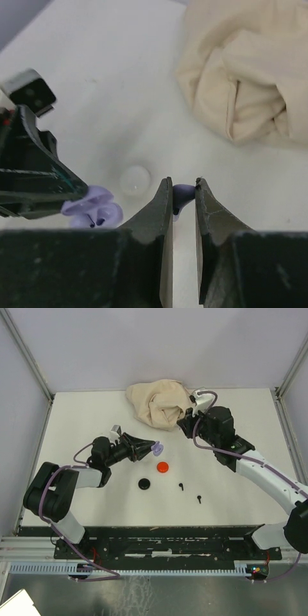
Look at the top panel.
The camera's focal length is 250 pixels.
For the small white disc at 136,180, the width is 0.049 metres.
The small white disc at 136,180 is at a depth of 0.397 metres.
